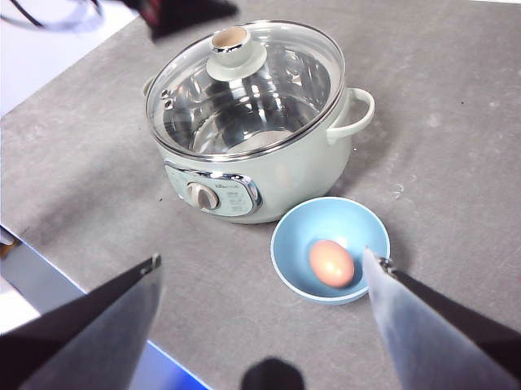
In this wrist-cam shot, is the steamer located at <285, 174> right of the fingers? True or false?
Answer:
True
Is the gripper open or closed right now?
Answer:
The gripper is open, with a wide gap between its two fingers.
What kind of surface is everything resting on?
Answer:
Things are resting on a flat, grey-brown surface.
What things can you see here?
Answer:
An electric pot with a glass lid, a blue bowl, an egg and gripper fingers.
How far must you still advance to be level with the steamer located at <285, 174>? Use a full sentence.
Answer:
The fingertips would draw even with the steamer located at <285, 174> after a forward move of 25.4 cm.
